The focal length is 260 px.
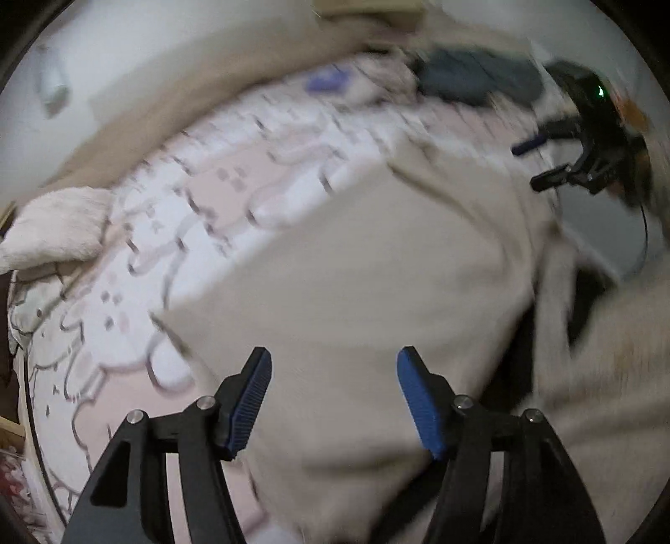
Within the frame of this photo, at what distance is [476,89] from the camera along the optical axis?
1.744ft

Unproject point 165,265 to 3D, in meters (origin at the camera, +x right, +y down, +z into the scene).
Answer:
(-0.282, -0.034, 0.366)

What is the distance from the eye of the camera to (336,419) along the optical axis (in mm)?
217

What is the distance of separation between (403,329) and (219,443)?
22.5cm

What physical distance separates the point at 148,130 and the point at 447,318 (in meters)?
1.102

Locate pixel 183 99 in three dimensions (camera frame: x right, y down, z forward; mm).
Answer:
(-591, -737, 685)

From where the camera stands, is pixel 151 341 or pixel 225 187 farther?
pixel 225 187

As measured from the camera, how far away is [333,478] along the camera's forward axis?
18.2 centimetres

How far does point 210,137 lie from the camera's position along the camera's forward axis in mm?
647

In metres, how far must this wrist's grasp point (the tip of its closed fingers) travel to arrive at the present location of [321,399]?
0.126

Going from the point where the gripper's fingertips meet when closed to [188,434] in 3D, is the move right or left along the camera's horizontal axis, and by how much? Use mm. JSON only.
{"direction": "left", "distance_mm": 43}

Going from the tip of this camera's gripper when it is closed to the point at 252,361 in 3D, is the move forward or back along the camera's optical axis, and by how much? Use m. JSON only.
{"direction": "back", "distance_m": 0.028}

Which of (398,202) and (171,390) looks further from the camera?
(398,202)

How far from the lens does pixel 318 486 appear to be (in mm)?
178

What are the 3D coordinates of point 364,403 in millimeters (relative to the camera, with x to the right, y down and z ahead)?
(30, 110, 222)

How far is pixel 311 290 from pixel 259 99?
0.933 m

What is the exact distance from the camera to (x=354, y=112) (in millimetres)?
591

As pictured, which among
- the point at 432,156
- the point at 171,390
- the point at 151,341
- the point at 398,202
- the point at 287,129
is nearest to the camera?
the point at 171,390

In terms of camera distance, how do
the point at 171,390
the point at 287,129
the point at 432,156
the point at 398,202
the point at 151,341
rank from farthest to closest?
the point at 287,129, the point at 432,156, the point at 398,202, the point at 151,341, the point at 171,390

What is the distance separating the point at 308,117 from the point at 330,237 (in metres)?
0.483

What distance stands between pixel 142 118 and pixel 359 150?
90.5cm

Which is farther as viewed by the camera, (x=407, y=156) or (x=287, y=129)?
(x=287, y=129)

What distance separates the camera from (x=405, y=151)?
1.466ft

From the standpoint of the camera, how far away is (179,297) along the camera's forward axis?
0.324 metres

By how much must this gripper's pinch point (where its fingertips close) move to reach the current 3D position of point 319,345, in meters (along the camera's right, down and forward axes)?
(-0.013, 0.028, 0.134)

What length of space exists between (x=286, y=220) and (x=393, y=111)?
50.1cm

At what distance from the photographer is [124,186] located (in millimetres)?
608
